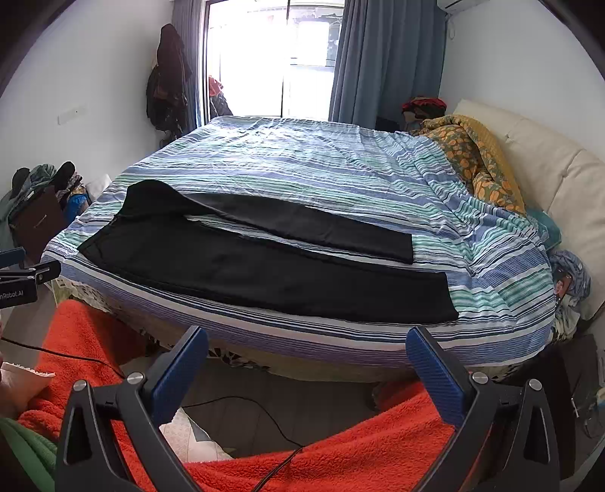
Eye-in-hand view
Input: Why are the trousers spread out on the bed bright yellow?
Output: The trousers on the bed are actually black, not yellow.
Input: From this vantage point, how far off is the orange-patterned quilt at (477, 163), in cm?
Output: 84.7 cm
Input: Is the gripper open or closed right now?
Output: Wide open
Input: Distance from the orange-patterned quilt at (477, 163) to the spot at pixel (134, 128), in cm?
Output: 312.1 cm
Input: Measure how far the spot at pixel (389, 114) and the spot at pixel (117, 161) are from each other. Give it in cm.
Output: 312.5 cm
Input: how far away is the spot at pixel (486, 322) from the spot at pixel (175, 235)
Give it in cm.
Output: 77.5 cm
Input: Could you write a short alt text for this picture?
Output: Black trousers lie across a striped bedspread in a bright bedroom, with two gripper fingers in the foreground.
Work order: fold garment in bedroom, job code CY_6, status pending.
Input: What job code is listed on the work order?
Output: The job code listed is CY_6.
